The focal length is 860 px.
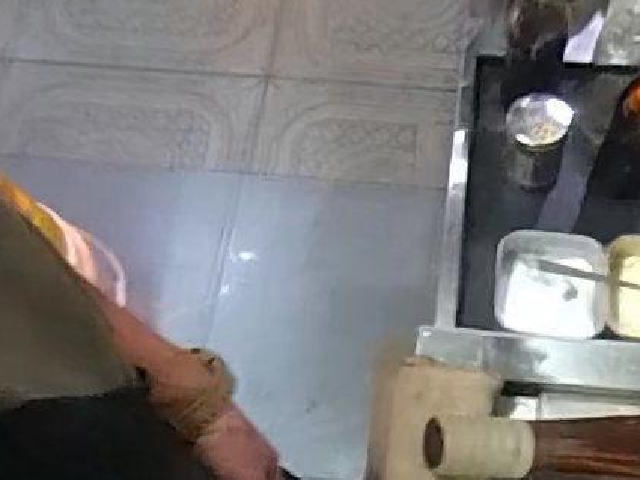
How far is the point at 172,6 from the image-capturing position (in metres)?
2.014

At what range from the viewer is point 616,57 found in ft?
3.121

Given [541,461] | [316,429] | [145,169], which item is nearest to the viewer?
[541,461]

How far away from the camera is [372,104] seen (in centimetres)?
181.9

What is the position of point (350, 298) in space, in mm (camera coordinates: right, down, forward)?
(61, 114, 1704)

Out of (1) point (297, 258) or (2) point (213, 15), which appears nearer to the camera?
(1) point (297, 258)

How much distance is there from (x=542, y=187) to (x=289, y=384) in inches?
33.88

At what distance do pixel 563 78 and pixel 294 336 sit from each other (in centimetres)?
88.0

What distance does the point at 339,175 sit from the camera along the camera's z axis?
180.0 cm

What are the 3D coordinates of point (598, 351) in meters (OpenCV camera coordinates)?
(0.255, 0.103, 0.773)

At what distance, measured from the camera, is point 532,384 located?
0.790 m

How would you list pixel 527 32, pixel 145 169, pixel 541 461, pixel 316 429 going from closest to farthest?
pixel 541 461
pixel 527 32
pixel 316 429
pixel 145 169

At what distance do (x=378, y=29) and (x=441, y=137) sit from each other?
13.47 inches

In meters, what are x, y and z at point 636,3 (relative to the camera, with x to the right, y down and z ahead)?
(0.347, -0.260, 0.899)

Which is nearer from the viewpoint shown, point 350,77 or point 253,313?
point 253,313

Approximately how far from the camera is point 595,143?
93.3 centimetres

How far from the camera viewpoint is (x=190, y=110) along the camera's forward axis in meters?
1.873

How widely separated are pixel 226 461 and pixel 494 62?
0.525 metres

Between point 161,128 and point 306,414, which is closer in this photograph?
point 306,414

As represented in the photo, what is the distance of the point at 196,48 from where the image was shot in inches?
77.50

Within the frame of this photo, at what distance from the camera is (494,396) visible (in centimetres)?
77.2

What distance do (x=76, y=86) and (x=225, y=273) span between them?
0.550 metres

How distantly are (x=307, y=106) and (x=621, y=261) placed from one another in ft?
3.614
